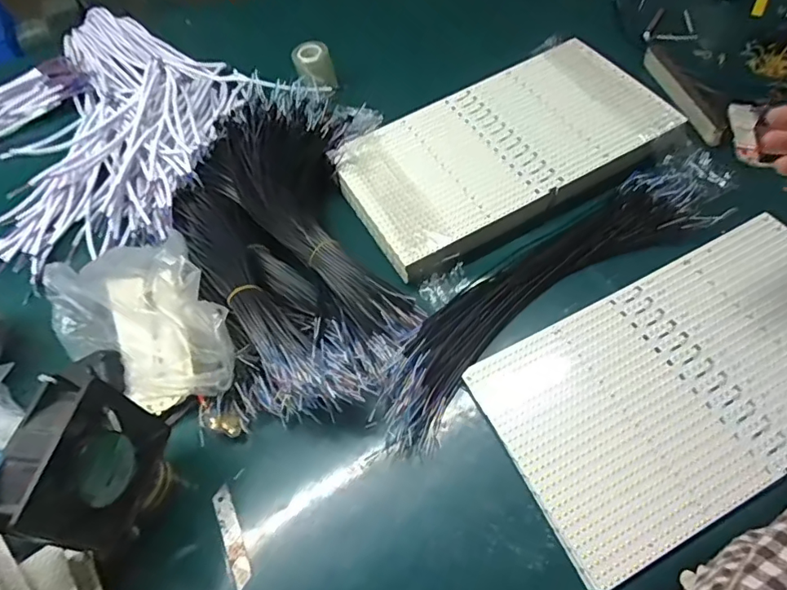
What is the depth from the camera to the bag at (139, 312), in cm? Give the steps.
Edge pixels: (115, 248), (159, 414)
Real size across the line of sight ≈ 18.7 cm
Size in the image = √((159 - 115)² + (414 - 248)²) = 172 px
Focal length ≈ 500 px
Distance = focal length × real size / size in the image = 500 × 18.7 / 172 = 54.4 cm
